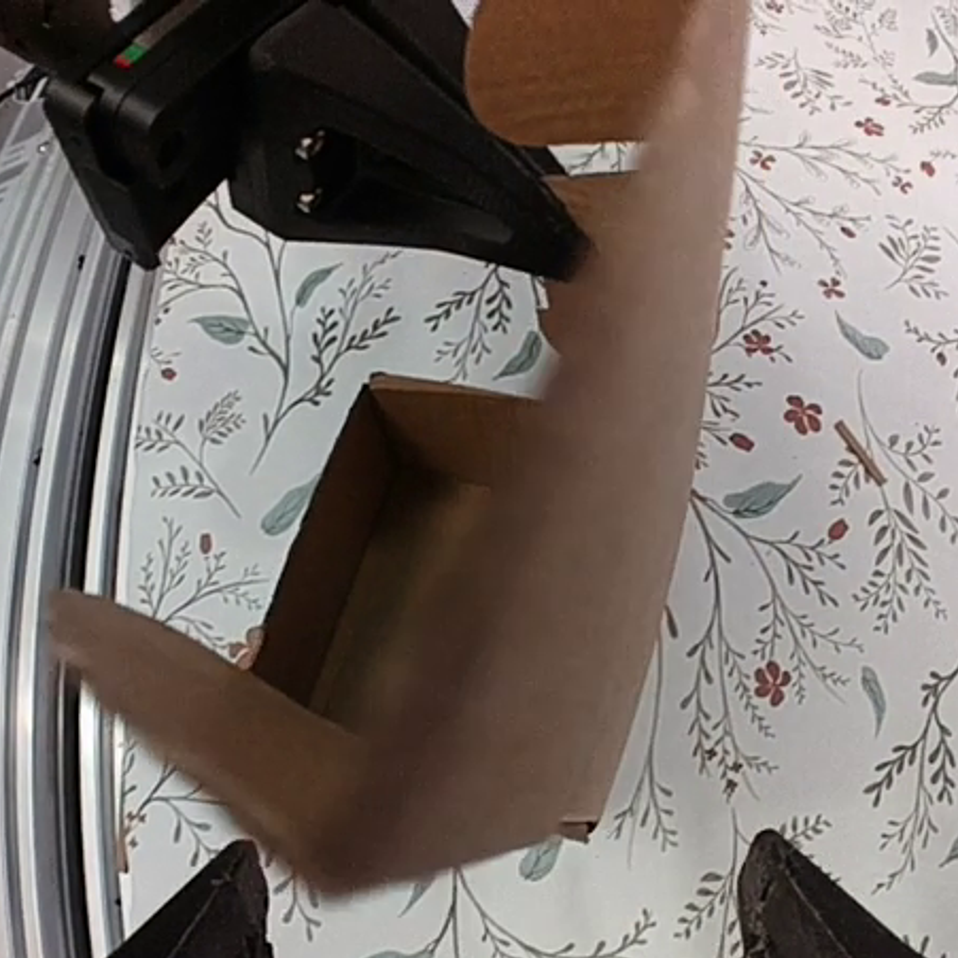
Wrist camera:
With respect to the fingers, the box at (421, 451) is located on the left.
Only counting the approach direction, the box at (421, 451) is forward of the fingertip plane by 17.5 cm.
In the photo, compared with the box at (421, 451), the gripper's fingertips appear lower.
